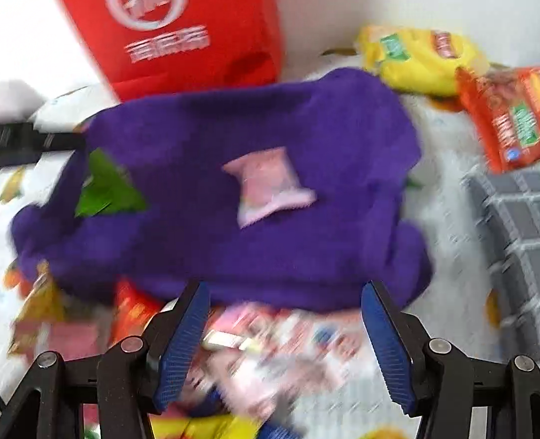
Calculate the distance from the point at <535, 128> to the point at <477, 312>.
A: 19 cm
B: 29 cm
A: 19 cm
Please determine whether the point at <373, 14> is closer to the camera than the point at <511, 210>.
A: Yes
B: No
B: No
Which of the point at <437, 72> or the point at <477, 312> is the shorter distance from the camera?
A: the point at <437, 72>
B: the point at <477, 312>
B: the point at <477, 312>
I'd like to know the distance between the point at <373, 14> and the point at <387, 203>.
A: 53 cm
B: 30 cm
B: 30 cm
